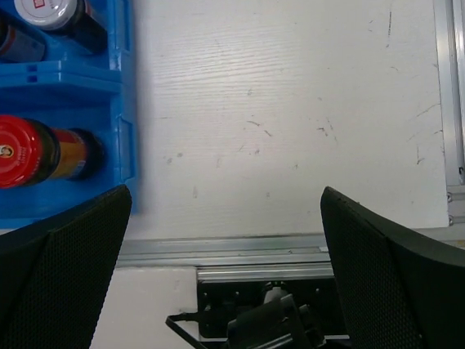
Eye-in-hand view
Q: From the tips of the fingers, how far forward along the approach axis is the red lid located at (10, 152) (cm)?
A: about 9.6 cm
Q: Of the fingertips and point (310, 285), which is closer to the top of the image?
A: the fingertips
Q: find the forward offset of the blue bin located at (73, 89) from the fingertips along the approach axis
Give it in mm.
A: about 182 mm
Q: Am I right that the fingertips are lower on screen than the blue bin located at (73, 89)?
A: yes
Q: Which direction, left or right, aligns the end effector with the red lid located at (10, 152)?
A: left
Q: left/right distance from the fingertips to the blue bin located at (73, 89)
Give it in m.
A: left by 0.167 m
